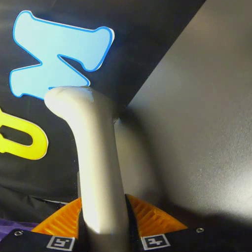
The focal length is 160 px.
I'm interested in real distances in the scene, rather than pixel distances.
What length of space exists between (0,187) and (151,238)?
1.282 meters

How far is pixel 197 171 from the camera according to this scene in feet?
0.371

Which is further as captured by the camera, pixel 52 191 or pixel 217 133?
pixel 52 191

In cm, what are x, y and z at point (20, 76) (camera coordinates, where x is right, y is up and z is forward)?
(-34.3, 19.1, 42.8)

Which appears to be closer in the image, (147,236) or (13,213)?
(147,236)

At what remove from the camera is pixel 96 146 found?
12.2 cm

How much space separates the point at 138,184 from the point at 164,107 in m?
0.103

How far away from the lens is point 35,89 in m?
0.471

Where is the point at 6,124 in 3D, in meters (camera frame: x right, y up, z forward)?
(-0.518, 0.009, 0.567)

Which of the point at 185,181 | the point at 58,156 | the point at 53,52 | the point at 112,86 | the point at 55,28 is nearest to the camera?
the point at 185,181

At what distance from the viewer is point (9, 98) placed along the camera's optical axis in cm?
48.3

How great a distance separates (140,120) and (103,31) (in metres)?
0.329

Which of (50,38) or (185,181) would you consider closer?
(185,181)

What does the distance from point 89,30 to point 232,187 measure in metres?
0.466

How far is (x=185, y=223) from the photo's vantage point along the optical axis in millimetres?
103

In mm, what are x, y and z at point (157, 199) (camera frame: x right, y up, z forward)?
(33, -83, 143)

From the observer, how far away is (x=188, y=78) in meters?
0.143

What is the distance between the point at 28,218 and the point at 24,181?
353 mm

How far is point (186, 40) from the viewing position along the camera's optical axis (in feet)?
0.502

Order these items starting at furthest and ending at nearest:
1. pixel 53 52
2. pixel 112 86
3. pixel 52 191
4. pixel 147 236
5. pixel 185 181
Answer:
pixel 52 191
pixel 112 86
pixel 53 52
pixel 185 181
pixel 147 236

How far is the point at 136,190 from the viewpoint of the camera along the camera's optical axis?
0.584 feet

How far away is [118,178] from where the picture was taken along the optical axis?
11.5cm

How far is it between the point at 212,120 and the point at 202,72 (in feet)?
0.175
